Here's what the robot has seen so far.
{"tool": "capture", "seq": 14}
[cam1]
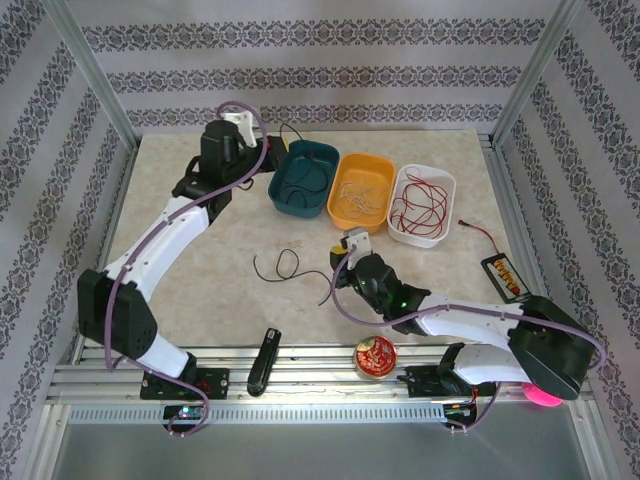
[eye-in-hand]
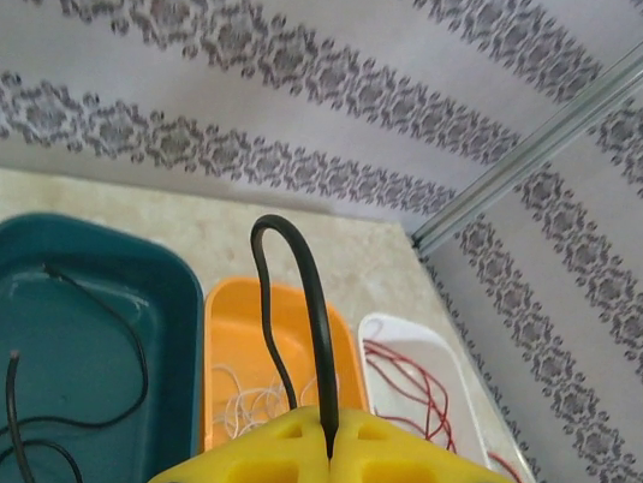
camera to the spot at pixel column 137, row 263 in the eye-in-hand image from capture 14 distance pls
414 mm
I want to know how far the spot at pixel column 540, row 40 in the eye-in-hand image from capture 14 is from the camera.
560 mm
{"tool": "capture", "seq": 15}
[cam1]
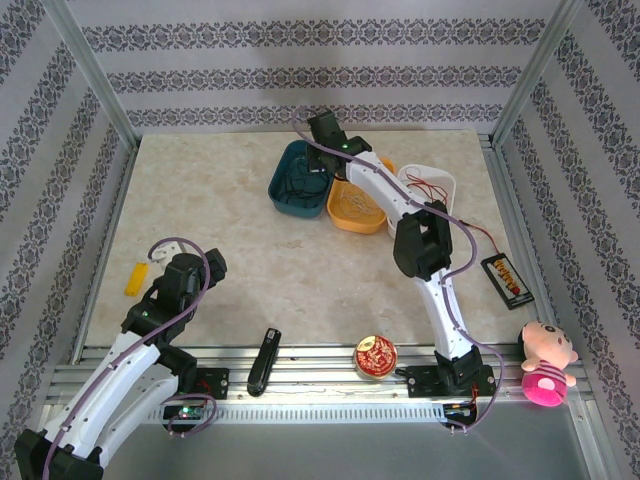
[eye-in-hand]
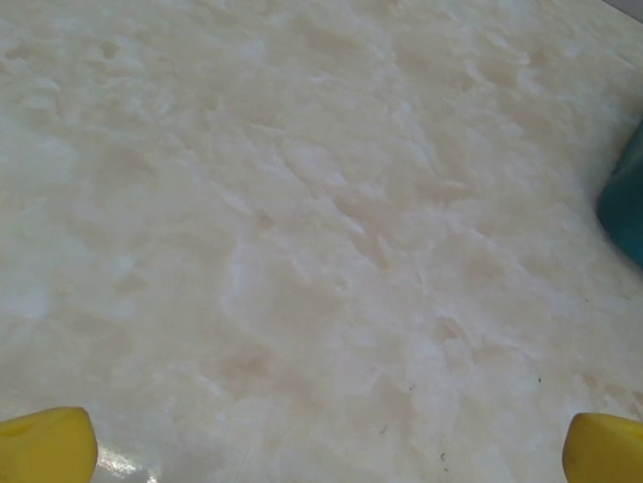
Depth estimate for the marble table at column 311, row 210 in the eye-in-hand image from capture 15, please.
280 mm
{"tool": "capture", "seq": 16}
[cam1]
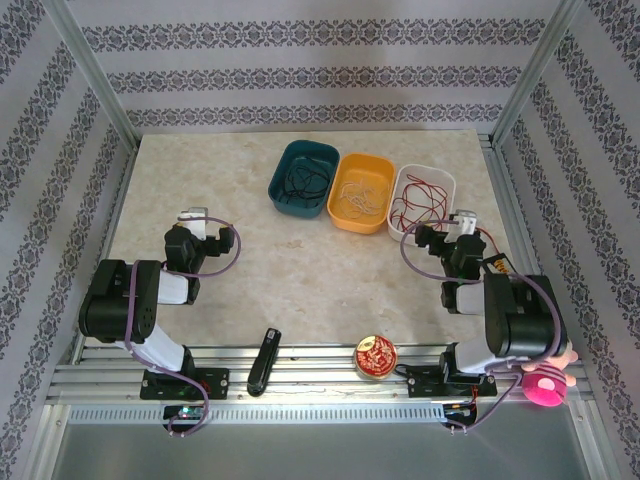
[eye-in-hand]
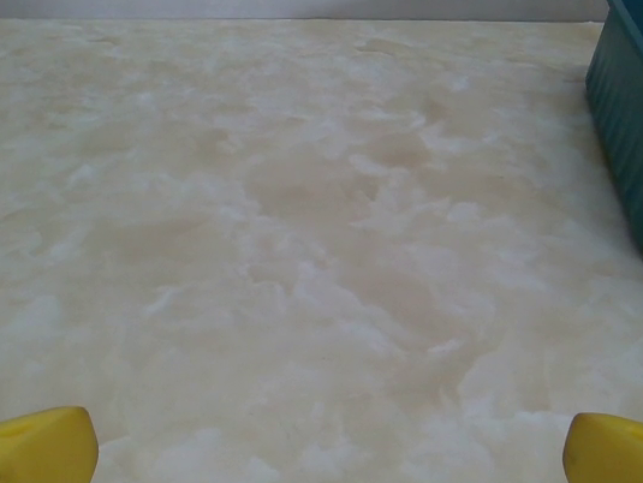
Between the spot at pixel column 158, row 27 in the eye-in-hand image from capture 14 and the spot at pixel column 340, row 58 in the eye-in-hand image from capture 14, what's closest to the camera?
the spot at pixel column 158, row 27 in the eye-in-hand image from capture 14
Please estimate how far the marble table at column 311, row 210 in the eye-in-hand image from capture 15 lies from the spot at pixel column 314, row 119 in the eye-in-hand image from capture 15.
70 mm
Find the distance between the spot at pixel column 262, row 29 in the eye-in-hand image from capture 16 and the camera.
400 mm
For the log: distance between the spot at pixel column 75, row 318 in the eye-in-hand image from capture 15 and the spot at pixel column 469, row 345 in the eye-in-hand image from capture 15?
206 mm
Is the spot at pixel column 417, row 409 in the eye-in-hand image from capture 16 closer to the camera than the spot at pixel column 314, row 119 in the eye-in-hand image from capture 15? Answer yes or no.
yes
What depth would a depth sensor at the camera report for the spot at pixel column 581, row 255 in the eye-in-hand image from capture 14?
688 mm
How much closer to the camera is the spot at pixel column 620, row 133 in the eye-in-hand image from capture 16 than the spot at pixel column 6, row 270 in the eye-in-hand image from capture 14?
118 mm
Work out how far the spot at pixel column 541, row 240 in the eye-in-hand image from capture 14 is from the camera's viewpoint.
734 mm
